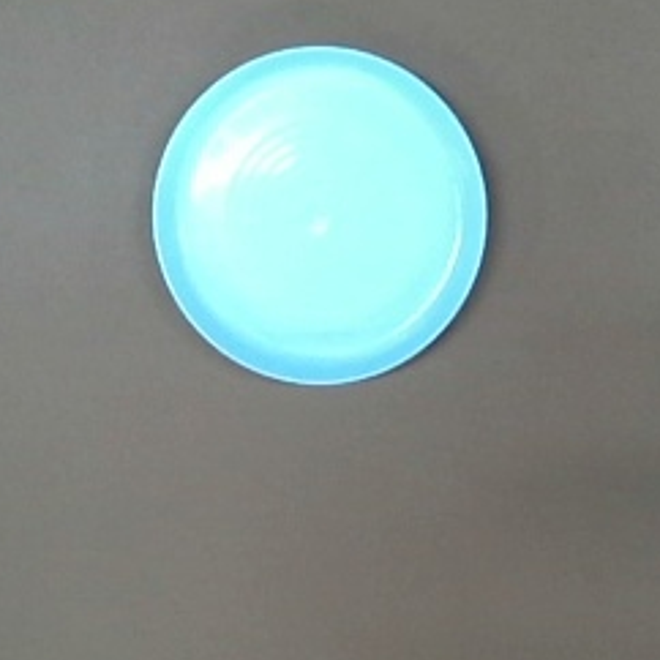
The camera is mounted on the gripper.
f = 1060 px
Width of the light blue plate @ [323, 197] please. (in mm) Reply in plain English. The width of the light blue plate @ [323, 197] is 185mm.
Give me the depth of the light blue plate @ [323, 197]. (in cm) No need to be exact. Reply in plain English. Along the camera's viewing axis, the light blue plate @ [323, 197] is 59cm out.
